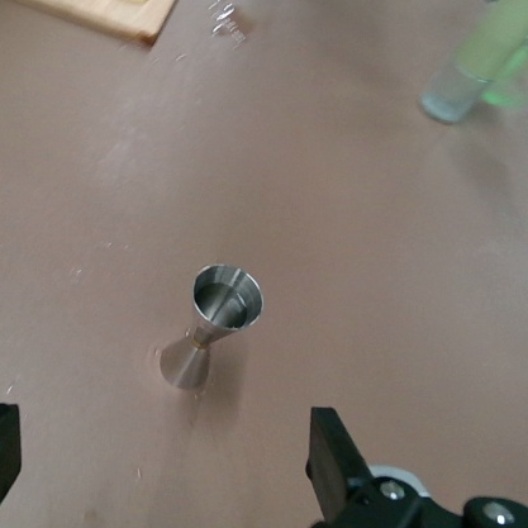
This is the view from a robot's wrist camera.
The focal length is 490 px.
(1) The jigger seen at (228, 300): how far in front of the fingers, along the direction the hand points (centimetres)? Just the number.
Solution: 16
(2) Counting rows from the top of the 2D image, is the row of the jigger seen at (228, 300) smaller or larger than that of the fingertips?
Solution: smaller
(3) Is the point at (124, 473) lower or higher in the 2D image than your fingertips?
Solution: lower
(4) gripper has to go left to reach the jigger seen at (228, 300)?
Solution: nope
